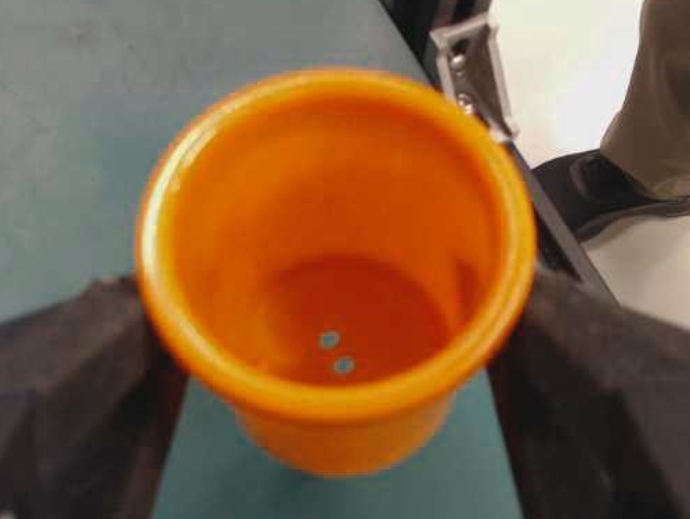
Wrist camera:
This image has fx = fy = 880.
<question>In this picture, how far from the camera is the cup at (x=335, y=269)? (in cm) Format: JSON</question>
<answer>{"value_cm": 16.9}</answer>
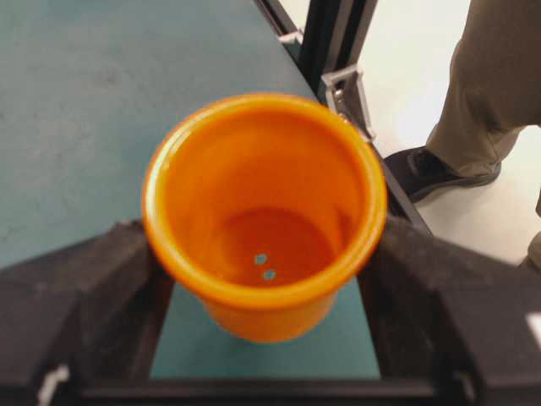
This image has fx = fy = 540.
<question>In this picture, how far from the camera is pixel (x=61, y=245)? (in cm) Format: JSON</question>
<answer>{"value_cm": 20.8}</answer>
